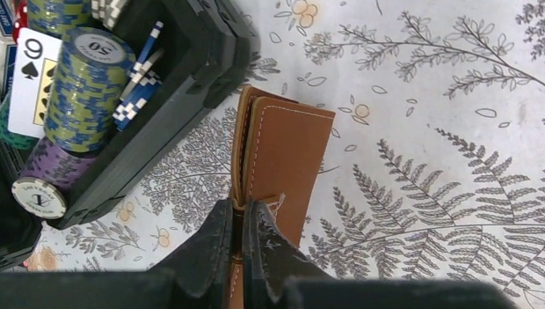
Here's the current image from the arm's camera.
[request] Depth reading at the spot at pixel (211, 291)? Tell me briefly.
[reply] About 0.067 m from the camera.
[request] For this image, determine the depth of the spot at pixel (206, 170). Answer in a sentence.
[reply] It's about 0.267 m away.
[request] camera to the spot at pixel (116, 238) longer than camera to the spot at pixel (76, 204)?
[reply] yes
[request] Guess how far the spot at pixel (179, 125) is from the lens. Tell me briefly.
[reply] About 0.240 m.
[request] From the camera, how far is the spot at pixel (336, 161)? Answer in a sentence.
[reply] The camera is 0.222 m from the spot at pixel (336, 161).
